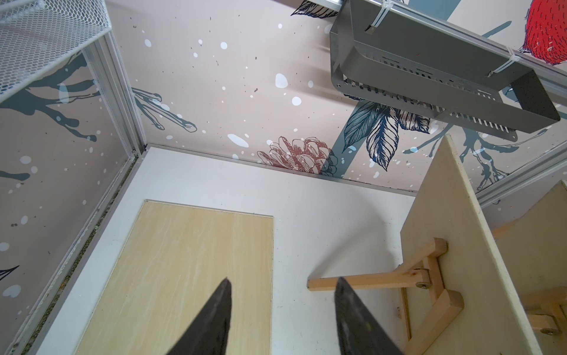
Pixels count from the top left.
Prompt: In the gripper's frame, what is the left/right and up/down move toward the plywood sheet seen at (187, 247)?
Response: It's 0.197 m to the left and 0.228 m down in the gripper's frame.

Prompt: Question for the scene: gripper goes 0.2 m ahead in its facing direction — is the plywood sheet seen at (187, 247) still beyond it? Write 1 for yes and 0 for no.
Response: 1

